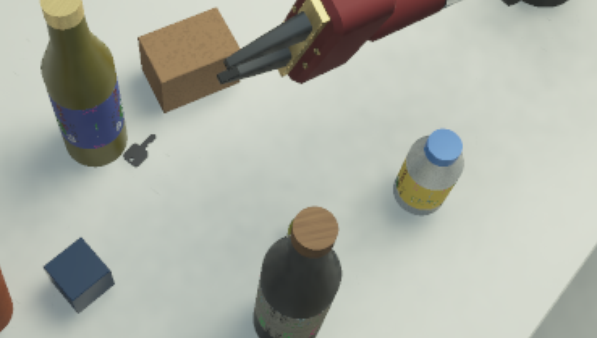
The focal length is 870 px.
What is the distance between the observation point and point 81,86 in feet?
2.266

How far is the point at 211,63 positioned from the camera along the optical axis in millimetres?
812

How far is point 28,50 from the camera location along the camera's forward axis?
2.845 feet

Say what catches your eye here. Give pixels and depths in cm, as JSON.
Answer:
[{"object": "box", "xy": [186, 59], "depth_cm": 81.0}, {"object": "block", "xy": [80, 275], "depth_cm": 73.6}]

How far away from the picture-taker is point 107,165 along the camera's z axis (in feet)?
2.704

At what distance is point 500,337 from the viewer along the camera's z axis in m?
0.793

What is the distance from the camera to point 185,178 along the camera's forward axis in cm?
82.6

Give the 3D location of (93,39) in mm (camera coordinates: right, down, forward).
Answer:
(-163, -102, 679)

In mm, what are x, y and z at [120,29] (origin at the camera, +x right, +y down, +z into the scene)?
(-184, -143, 887)

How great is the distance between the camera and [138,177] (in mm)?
822

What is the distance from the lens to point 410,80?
89.4 centimetres
